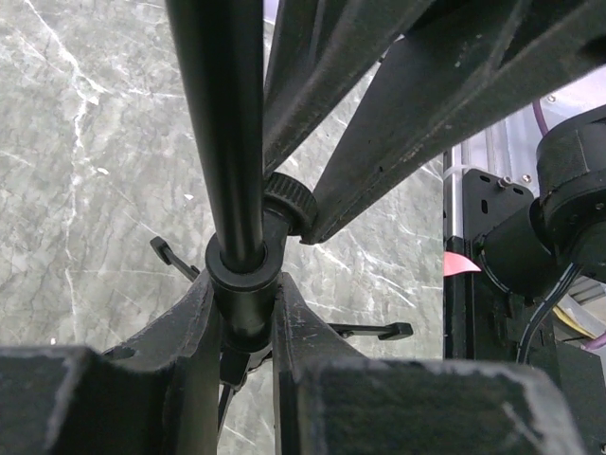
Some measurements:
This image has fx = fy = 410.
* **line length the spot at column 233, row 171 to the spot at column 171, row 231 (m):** 0.23
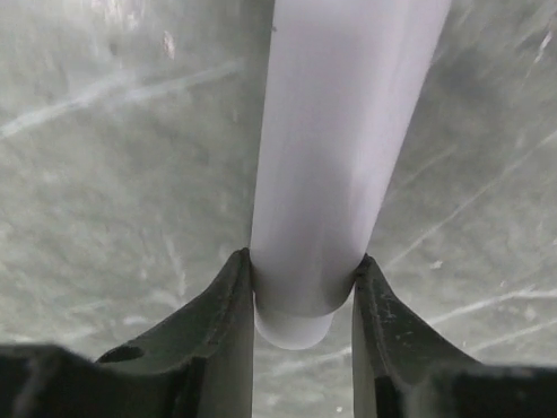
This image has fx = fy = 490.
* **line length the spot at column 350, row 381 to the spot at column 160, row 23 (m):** 0.17
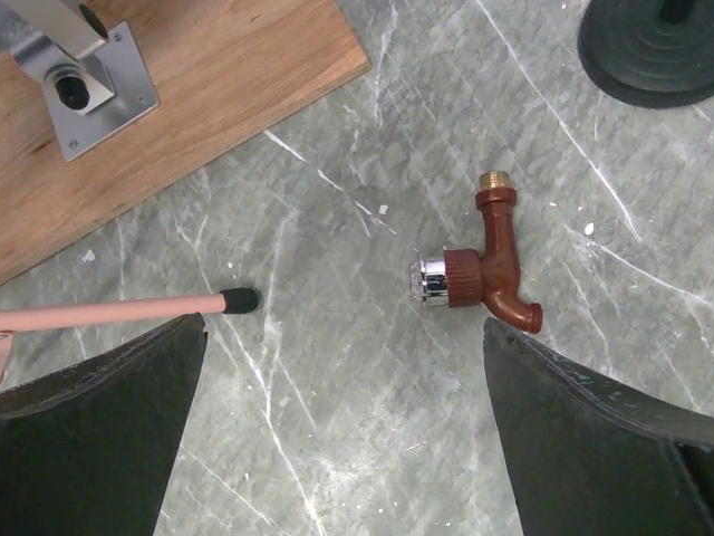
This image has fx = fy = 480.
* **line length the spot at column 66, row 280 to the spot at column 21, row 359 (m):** 0.08
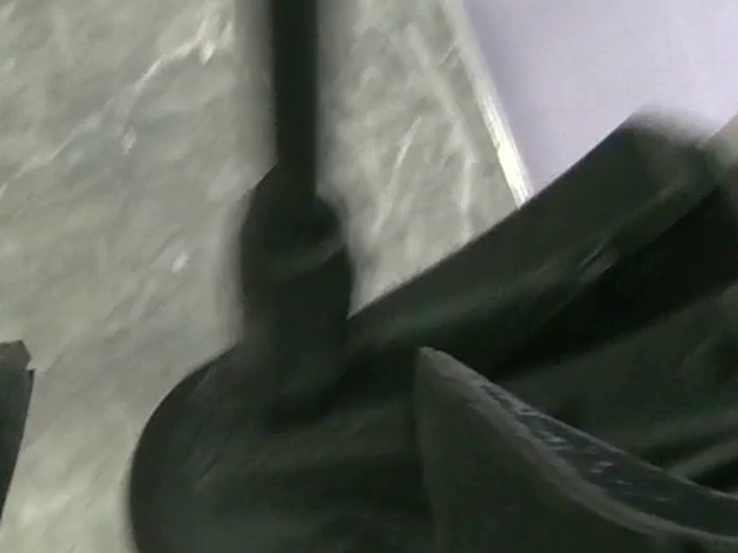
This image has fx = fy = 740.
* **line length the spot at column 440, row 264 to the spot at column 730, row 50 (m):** 0.37
